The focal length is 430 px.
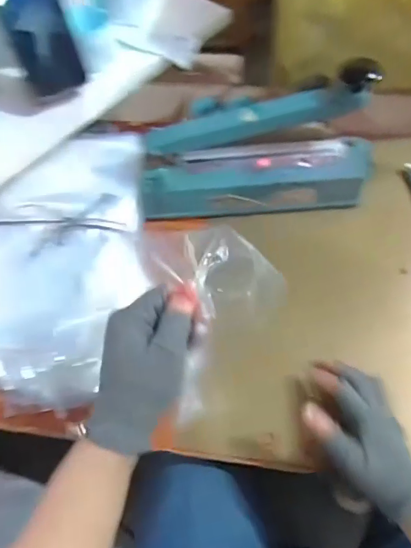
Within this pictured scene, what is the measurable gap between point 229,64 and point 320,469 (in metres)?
0.54

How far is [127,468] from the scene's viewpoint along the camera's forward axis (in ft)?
1.03

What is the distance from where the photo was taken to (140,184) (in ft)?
1.85

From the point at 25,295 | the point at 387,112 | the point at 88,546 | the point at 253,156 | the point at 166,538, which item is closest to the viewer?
the point at 88,546

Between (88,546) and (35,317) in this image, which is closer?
(88,546)

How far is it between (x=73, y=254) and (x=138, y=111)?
33.4 centimetres

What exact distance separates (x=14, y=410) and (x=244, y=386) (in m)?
0.31

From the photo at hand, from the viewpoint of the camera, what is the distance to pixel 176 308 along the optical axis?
318mm

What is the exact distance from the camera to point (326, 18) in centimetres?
54.7

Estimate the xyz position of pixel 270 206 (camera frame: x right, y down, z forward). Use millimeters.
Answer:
(91, -95, 594)

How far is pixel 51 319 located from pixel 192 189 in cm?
24.7

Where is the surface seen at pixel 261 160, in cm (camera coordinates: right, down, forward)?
(7.4, -15.0, 56.4)

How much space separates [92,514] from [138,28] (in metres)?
0.60

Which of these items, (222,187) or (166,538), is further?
(222,187)

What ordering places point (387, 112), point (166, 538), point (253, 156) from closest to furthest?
point (166, 538) < point (253, 156) < point (387, 112)

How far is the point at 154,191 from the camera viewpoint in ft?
1.87

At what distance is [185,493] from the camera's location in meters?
0.46

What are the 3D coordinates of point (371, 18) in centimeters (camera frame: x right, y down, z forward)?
(20.9, -32.3, 53.6)

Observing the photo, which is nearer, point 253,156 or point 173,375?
point 173,375

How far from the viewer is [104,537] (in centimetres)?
29.3

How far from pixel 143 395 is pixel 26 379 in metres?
0.27

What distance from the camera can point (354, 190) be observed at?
574 mm

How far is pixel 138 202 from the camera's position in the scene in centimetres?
56.8
